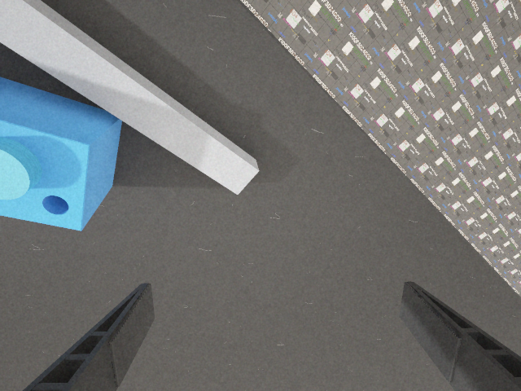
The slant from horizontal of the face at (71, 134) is 89 degrees.
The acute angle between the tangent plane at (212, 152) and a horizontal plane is 0 degrees.
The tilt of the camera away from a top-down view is 32 degrees.
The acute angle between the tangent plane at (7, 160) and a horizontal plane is 0 degrees.
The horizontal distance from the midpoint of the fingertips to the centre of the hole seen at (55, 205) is 127 mm.
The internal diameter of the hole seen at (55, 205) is 14 mm.
